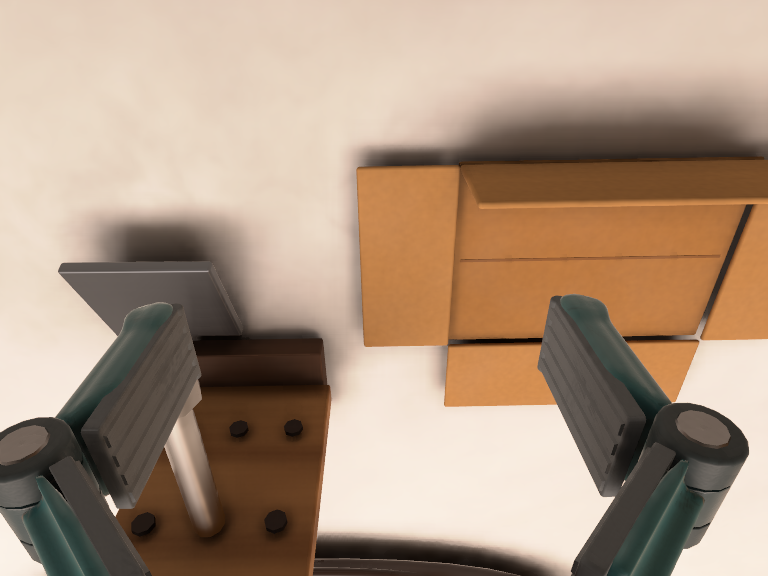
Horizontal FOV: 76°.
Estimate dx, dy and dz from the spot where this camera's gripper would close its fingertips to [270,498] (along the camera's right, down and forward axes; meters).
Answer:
(-0.060, 0.106, 0.140)

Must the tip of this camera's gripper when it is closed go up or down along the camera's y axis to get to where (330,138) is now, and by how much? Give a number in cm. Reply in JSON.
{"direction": "up", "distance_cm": 10.1}

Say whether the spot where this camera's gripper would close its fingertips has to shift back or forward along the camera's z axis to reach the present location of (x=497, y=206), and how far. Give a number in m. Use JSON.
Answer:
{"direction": "forward", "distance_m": 0.097}

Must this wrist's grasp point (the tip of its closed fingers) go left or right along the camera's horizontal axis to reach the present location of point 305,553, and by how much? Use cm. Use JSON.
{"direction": "left", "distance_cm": 3.6}

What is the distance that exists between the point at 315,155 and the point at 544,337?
203 mm

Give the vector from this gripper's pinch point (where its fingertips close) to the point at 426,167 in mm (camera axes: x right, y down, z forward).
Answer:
(29, -82, 145)

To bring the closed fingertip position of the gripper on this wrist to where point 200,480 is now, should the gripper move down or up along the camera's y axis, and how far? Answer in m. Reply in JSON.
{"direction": "down", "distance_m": 0.079}

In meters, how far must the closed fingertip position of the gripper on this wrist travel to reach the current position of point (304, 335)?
0.23

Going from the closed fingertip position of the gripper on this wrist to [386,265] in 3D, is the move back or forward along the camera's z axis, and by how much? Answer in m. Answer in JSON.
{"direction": "forward", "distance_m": 0.177}

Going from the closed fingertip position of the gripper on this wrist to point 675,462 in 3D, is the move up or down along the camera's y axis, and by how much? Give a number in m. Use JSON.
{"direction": "down", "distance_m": 0.018}

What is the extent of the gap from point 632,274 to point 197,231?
0.29 metres

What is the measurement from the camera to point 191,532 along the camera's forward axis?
0.26 m

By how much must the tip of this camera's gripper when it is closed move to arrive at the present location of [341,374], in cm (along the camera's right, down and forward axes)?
(-2.9, 5.5, 24.7)

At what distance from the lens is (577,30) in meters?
0.26

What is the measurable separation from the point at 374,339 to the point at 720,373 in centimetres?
27.9

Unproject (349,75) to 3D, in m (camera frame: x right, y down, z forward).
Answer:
(-0.019, -0.117, 0.271)

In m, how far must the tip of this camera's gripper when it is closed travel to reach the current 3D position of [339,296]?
0.21

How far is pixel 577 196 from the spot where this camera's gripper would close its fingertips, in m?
0.15

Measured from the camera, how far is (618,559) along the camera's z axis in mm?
70

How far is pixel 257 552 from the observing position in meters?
0.25
